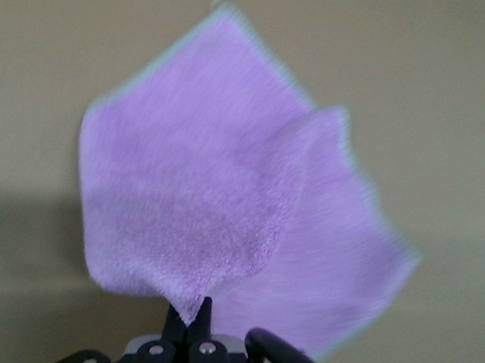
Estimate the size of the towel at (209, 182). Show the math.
Real size ~ 19.4 cm
Edges: (132, 81), (333, 345)
Size in the image = sqrt((333 - 132)**2 + (345 - 81)**2) = 332 px
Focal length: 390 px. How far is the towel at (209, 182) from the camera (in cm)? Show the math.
Depth = focal length * real size / size in the image = 390 * 19.4 / 332 = 22.8 cm
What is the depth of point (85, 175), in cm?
20.5
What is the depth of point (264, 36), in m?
0.24
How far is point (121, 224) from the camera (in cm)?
19.0
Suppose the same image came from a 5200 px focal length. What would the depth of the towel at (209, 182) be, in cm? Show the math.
Depth = focal length * real size / size in the image = 5200 * 19.4 / 332 = 303.9 cm
